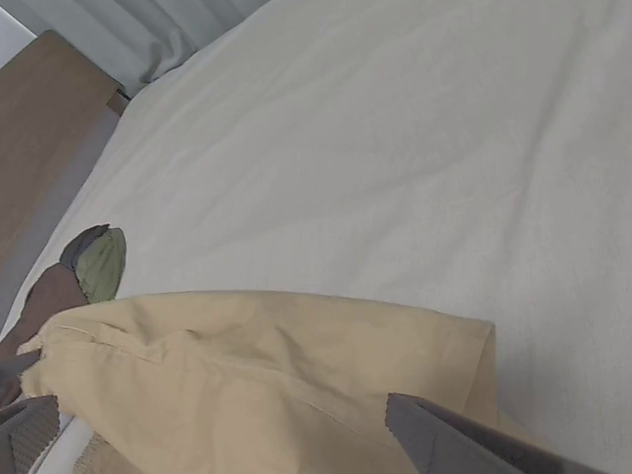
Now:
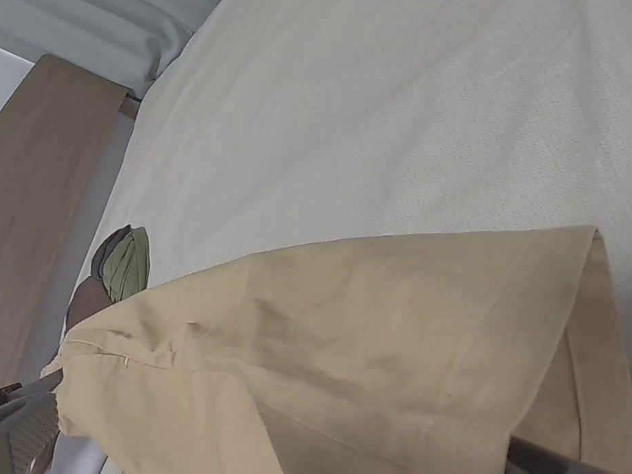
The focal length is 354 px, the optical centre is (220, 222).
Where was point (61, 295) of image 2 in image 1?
[16, 272]
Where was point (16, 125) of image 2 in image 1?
[5, 93]
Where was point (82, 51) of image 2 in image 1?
[85, 37]
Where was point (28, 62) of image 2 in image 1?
[30, 33]
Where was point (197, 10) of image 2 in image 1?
[206, 30]
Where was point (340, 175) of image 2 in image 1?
[323, 240]
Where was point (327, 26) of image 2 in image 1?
[333, 105]
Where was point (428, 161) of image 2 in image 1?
[392, 250]
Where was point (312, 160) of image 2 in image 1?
[302, 221]
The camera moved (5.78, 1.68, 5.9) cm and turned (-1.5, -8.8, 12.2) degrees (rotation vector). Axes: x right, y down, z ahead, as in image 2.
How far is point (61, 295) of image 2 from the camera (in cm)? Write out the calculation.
In image 1: (16, 272)
Lens distortion: too large to triangulate
Depth by eye ≈ 101.3 cm
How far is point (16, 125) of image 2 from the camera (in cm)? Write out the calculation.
In image 1: (5, 93)
Lens distortion: too large to triangulate
Depth by eye ≈ 111.1 cm
